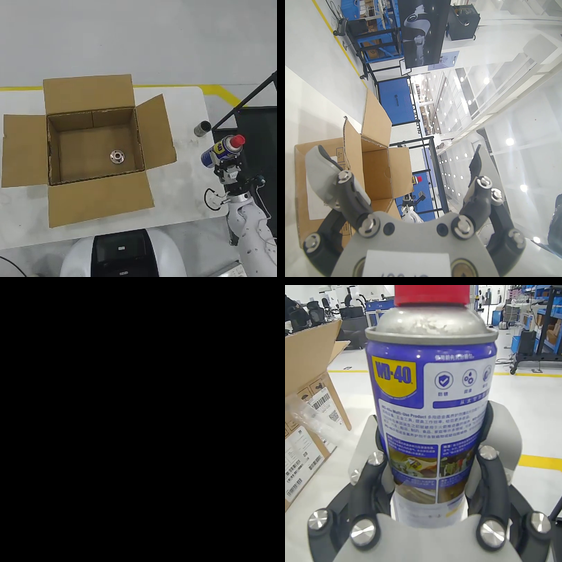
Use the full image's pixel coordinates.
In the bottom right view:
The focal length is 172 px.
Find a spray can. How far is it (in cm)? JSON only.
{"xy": [430, 383], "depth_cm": 6.6}
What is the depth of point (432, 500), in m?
0.099
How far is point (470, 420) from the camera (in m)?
0.081
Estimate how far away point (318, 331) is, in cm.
25.1
